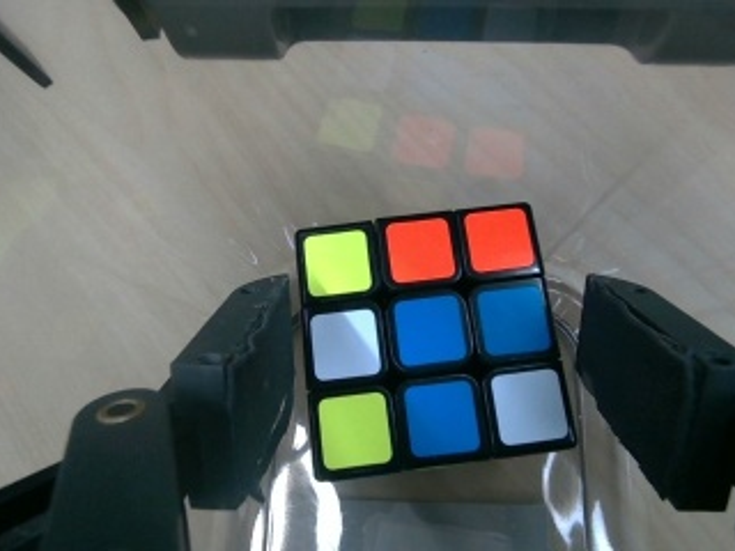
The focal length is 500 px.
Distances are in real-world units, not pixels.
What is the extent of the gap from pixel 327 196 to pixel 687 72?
147 millimetres

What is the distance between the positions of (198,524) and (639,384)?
14.4 centimetres

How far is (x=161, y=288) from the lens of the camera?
182 millimetres

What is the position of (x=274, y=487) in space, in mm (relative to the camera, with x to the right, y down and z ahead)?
(-30, 68, 162)

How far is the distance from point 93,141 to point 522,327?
18.1 centimetres

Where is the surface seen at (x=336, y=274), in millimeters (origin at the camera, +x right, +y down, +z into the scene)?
(-6, 0, 102)

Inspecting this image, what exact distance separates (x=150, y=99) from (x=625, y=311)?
19.1cm

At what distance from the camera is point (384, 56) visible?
0.646 feet

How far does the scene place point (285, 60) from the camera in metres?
0.200

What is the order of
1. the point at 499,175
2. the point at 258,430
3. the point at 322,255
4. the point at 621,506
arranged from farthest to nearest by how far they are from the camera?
1. the point at 499,175
2. the point at 621,506
3. the point at 322,255
4. the point at 258,430

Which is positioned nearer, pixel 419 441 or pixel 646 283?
pixel 419 441

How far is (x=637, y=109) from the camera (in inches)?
7.23

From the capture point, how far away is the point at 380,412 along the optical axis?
0.341ft

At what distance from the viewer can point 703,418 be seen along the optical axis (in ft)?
0.213

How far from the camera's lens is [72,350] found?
0.589 ft

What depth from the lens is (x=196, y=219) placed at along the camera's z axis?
0.187 metres

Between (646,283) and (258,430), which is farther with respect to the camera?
(646,283)

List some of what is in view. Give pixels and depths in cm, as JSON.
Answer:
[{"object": "multicoloured puzzle cube", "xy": [430, 338], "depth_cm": 10.8}]
